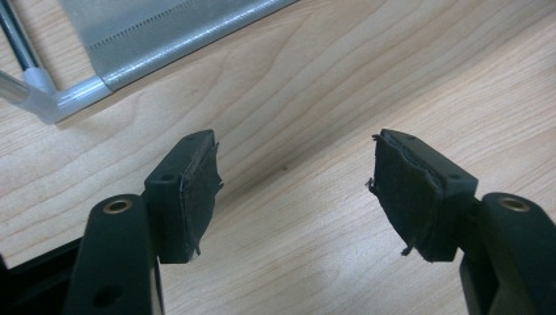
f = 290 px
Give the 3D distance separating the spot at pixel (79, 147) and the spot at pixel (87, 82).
34 mm

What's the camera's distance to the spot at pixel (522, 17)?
It's 181 mm away.

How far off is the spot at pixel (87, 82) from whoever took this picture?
144 mm.

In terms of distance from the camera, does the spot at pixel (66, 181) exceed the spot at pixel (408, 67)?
no

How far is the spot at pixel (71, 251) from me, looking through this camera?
Close to 68 mm.

